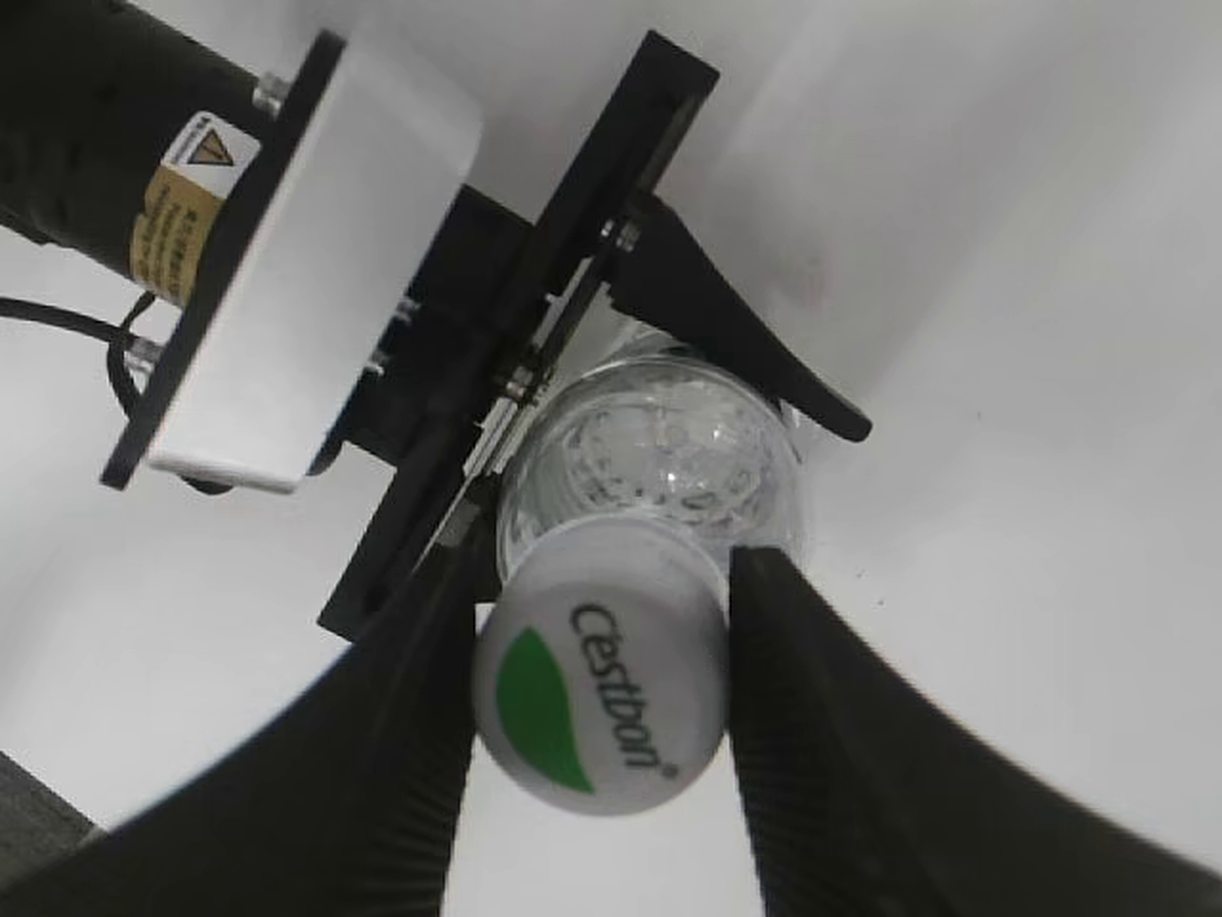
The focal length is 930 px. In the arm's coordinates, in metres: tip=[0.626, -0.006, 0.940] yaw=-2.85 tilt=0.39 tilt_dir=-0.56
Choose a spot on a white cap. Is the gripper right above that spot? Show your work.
White cap: pixel (602, 692)
Spot straight below the gripper: (607, 620)
Gap right in the picture ≈ 0.012 m
Gap up in the picture ≈ 0.011 m, ignoring height (the point only appears below the landing spot because of the viewpoint)
Picture right, in the arm's axes = (cos(yaw), sin(yaw)) = (cos(-2.85), sin(-2.85)) = (-0.958, -0.287)
Picture up, in the arm's axes = (-sin(yaw), cos(yaw)) = (0.287, -0.958)
Move = gap right · picture right + gap up · picture up = 0.012 · (-0.958, -0.287) + 0.011 · (0.287, -0.958) = (-0.008, -0.014) m
New position = tip + move = (0.626, -0.006) + (-0.008, -0.014) = (0.618, -0.020) m
Length of the move = √((-0.008)² + (-0.014)²) = 0.016 m
Lined up (within 0.02 m)? 0.016 < 0.02, so yes
